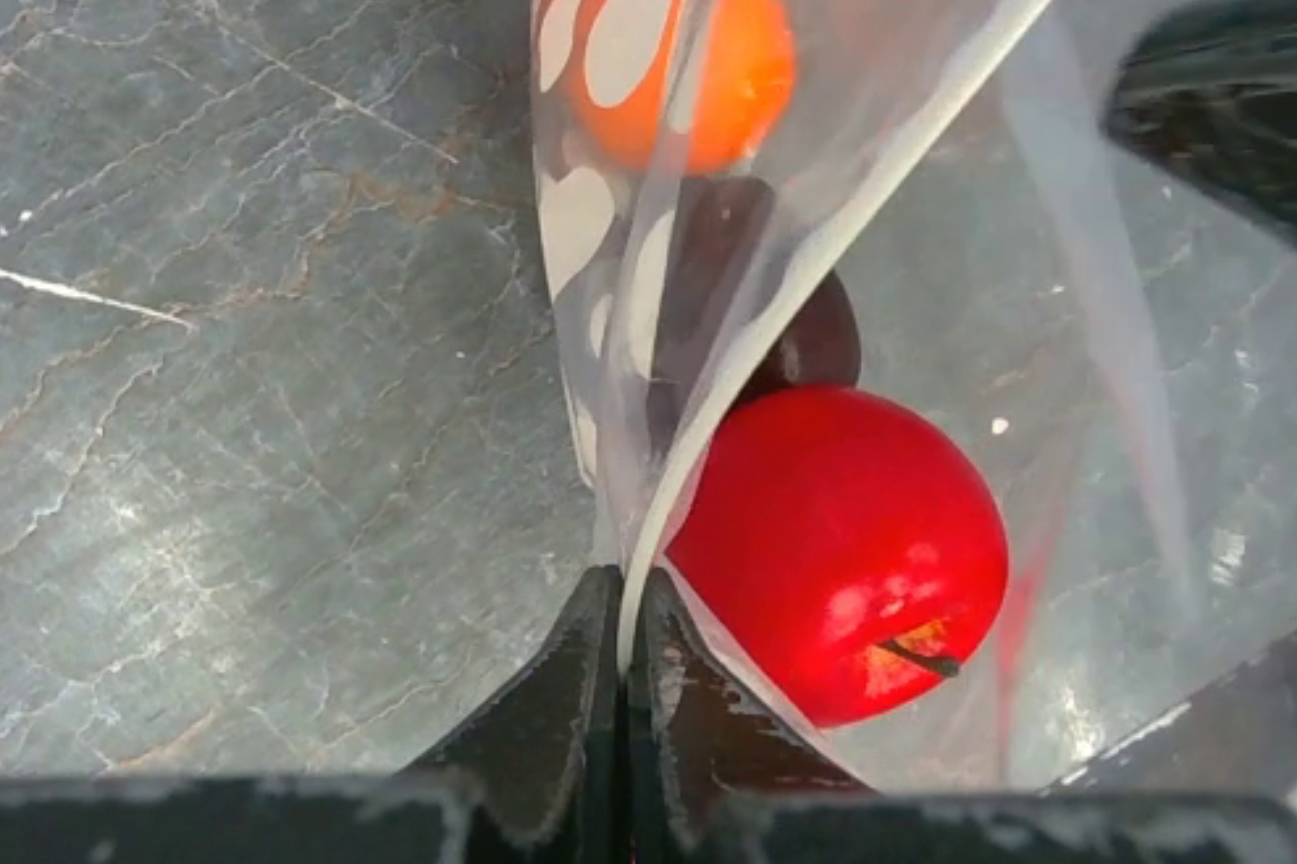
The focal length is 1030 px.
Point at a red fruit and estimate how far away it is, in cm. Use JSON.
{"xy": [838, 542], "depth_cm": 20.0}
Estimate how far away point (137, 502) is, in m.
0.291
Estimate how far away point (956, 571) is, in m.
0.204
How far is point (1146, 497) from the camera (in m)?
0.405
